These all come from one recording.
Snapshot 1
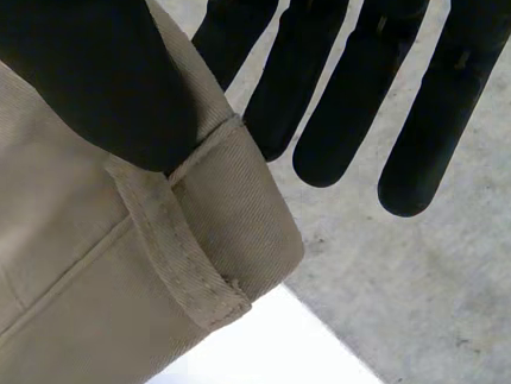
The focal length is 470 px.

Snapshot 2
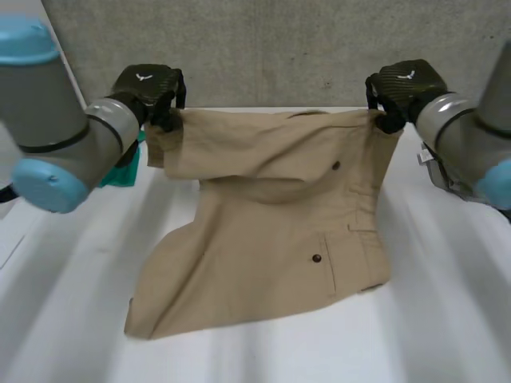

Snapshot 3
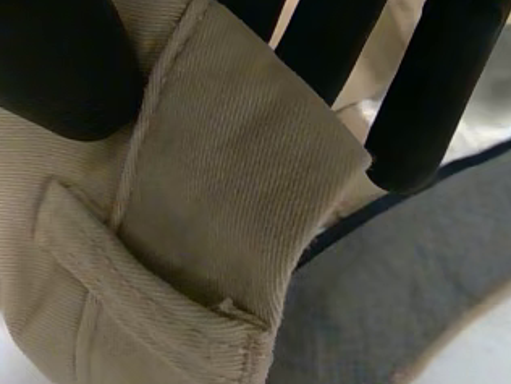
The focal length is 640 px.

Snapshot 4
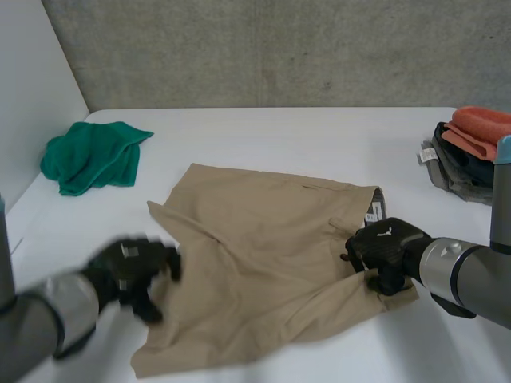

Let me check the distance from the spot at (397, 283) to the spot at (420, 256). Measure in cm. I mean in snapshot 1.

Looks like 4.5 centimeters.

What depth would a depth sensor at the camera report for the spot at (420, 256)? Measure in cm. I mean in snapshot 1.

Estimated at 55.4 centimeters.

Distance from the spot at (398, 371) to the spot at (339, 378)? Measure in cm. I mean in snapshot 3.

Looks like 1.9 centimeters.

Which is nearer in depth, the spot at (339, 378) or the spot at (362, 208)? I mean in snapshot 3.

the spot at (339, 378)

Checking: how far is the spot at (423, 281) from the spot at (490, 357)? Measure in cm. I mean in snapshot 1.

Close to 11.2 centimeters.

